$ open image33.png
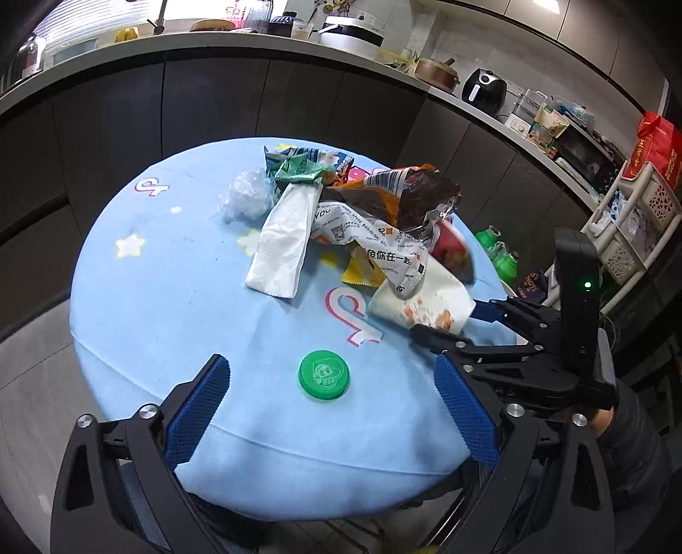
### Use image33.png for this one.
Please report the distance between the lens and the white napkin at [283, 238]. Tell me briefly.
Depth: 21.9 cm.

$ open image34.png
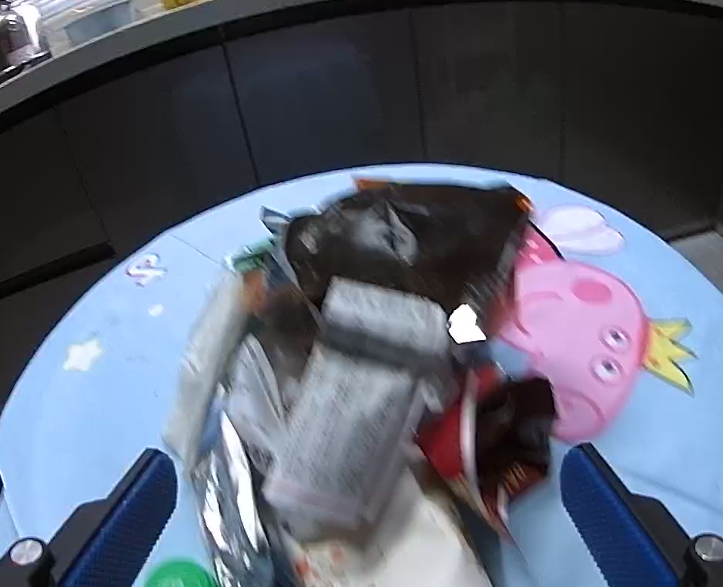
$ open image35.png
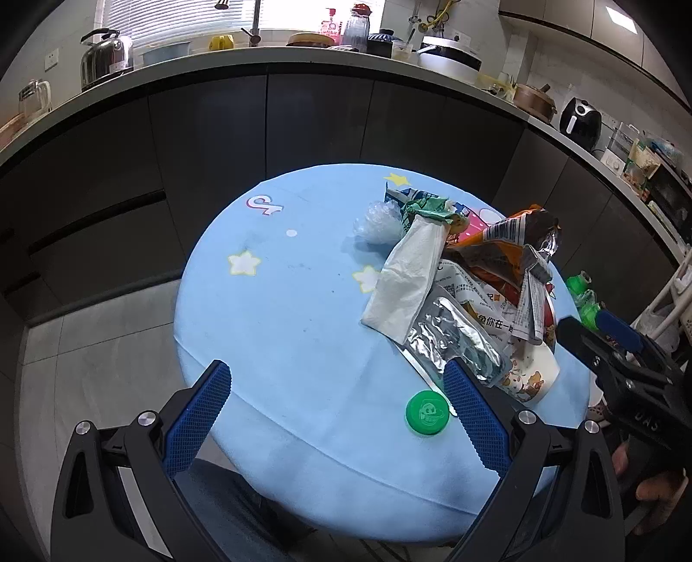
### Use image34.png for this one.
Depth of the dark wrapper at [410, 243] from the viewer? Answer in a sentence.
I'd estimate 17.3 cm.

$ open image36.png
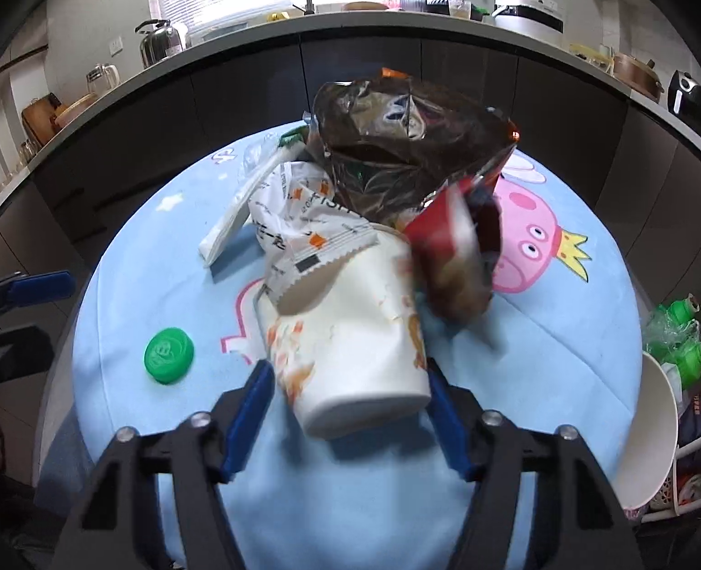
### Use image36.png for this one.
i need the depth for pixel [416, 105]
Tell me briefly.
Maybe 10.3 cm.

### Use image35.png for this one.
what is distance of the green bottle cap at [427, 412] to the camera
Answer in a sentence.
That's 18.5 cm.

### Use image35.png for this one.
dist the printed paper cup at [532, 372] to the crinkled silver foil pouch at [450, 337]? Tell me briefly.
Looks like 8.8 cm.

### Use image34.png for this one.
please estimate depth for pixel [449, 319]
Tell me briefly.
About 17.1 cm from the camera.

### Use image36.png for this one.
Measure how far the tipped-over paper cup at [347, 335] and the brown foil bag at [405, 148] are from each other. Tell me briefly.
About 8.1 cm apart.

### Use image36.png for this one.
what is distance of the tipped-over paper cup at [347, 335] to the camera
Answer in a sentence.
The tipped-over paper cup at [347, 335] sits about 10.0 cm away.

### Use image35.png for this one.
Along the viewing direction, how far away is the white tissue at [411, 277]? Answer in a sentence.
The depth is 22.8 cm.

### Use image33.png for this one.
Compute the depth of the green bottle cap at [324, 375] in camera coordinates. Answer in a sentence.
The depth is 17.7 cm.

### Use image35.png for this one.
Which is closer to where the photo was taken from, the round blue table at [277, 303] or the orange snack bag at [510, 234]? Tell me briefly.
The orange snack bag, it seems.

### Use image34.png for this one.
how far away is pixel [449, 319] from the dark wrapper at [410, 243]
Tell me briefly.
Roughly 3.1 cm in a straight line.

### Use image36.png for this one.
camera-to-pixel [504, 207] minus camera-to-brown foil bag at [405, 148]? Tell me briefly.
Estimated 11.1 cm.

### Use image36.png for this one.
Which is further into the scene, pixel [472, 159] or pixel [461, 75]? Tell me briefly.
Pixel [461, 75].

